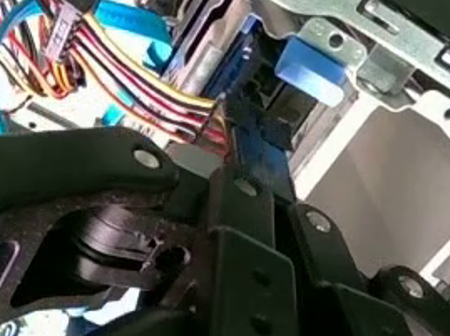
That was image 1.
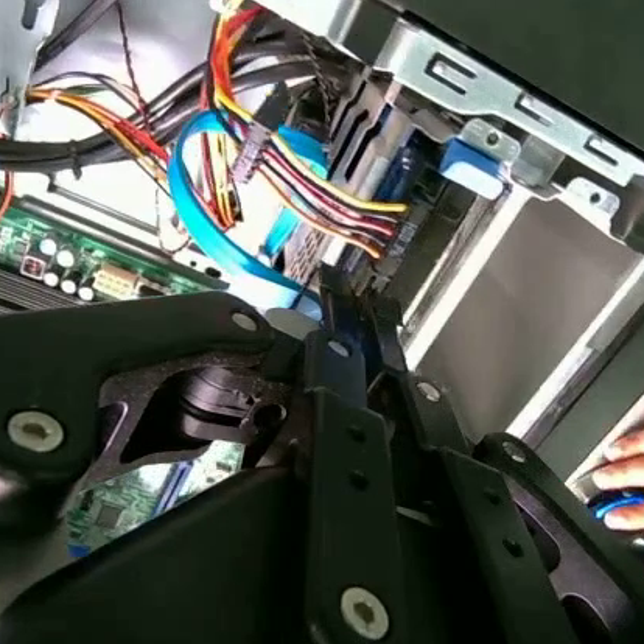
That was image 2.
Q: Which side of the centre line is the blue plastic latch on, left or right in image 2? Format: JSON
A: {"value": "right"}
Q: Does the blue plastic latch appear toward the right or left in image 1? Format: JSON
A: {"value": "right"}
